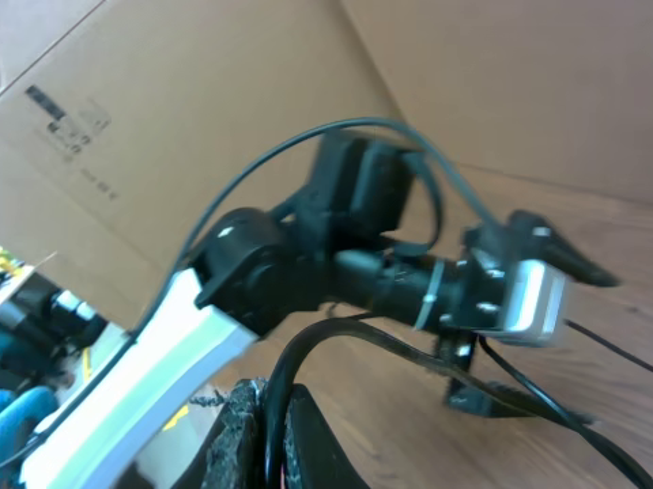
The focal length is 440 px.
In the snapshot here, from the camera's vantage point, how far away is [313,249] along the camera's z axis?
305mm

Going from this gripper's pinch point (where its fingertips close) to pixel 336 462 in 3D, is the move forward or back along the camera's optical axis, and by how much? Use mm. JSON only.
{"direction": "back", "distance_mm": 33}

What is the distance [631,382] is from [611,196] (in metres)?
0.306

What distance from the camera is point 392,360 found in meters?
0.768

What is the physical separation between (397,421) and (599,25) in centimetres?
58.6

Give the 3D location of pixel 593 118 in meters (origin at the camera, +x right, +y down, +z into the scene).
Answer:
(0.368, -0.174, 0.646)

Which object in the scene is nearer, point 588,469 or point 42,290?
point 588,469

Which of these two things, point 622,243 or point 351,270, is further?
point 622,243

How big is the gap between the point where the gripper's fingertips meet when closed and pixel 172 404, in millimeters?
241

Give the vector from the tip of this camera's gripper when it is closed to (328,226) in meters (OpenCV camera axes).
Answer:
(0.011, -0.047, 0.206)

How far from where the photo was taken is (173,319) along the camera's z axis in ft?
0.972

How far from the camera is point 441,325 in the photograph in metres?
0.308

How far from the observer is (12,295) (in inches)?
125.87

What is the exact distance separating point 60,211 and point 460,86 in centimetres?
76.3

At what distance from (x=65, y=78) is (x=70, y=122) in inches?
3.03

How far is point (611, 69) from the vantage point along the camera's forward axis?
57.0cm

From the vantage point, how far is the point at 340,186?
0.295m

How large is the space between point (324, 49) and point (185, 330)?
820 millimetres

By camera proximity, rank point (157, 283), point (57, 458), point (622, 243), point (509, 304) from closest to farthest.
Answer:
point (509, 304)
point (57, 458)
point (622, 243)
point (157, 283)

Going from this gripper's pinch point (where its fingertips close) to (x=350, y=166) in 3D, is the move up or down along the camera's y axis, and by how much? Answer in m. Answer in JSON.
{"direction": "up", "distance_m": 0.086}

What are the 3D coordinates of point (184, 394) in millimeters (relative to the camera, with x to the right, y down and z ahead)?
(-100, 106, 301)

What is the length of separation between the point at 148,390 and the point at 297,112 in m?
0.779

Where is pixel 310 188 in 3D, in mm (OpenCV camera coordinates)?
(-12, -40, 311)

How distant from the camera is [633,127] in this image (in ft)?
2.010

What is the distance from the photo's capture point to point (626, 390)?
56.5 cm

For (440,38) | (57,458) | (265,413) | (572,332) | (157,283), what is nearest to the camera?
(265,413)

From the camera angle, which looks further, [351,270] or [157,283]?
[157,283]
